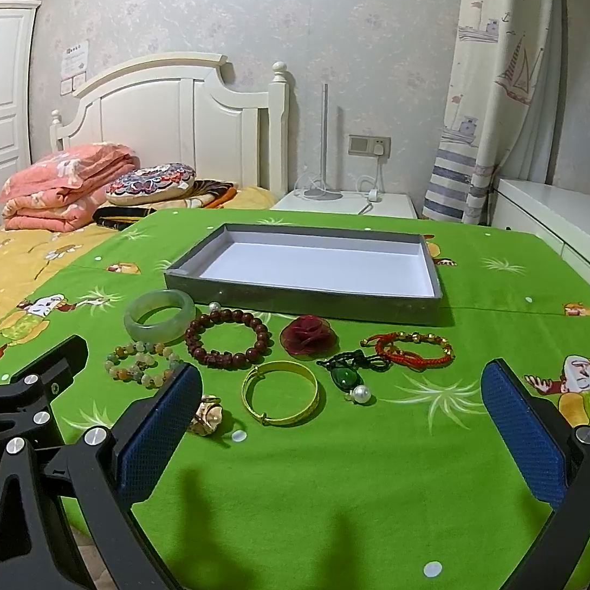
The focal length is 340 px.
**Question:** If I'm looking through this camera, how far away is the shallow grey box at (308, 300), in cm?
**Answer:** 32.0 centimetres.

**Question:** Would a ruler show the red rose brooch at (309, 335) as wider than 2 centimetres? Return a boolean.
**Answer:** True

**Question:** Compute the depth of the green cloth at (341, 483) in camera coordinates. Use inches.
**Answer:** Somewhere near 6.9 inches.

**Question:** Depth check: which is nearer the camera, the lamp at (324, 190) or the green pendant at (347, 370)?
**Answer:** It looks like the green pendant is nearer.

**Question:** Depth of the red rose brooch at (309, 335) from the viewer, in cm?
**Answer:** I'd estimate 27.5 centimetres.

